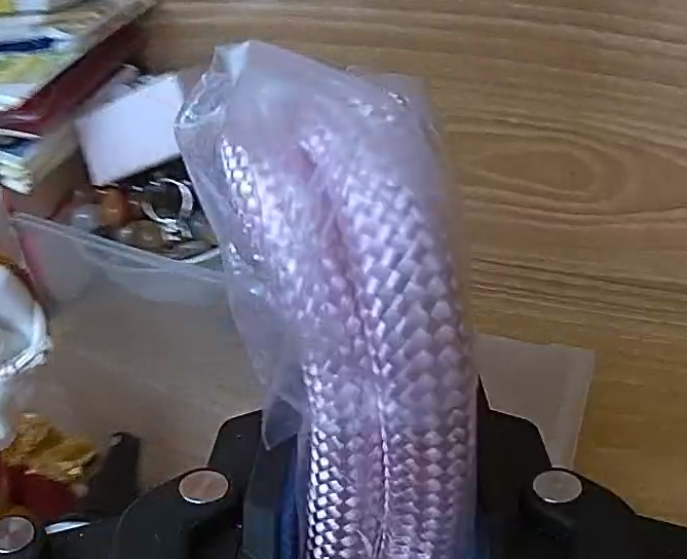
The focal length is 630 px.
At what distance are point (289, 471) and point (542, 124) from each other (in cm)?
23.5

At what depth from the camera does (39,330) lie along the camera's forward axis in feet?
0.58

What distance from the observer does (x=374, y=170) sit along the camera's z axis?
0.07 meters

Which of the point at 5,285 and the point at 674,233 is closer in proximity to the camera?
the point at 5,285

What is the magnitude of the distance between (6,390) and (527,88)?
0.780 ft

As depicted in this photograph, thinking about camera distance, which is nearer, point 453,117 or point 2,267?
point 2,267

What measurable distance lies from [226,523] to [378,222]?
0.04 m

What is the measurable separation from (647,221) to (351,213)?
25.8cm

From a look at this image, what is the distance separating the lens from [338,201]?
2.98 inches

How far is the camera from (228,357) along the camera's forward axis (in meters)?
0.30

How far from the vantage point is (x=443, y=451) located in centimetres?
7.8

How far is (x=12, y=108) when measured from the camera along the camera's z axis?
24.0cm

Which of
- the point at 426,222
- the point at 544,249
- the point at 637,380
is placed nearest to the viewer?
the point at 426,222

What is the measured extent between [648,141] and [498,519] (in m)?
0.23

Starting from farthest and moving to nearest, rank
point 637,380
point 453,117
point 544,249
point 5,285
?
point 544,249
point 453,117
point 637,380
point 5,285

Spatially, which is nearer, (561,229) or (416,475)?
(416,475)

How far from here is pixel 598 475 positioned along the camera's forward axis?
0.24 meters

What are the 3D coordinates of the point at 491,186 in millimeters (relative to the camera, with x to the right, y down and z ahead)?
(73, -45, 306)

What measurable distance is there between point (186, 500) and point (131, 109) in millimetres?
224

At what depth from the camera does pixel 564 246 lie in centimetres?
31.2

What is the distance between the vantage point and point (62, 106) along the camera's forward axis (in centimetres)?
26.8

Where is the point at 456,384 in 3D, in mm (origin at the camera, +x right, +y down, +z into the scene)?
(14, 13, 78)

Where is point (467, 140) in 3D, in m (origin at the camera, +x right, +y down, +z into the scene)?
(0.059, -0.066, 0.294)
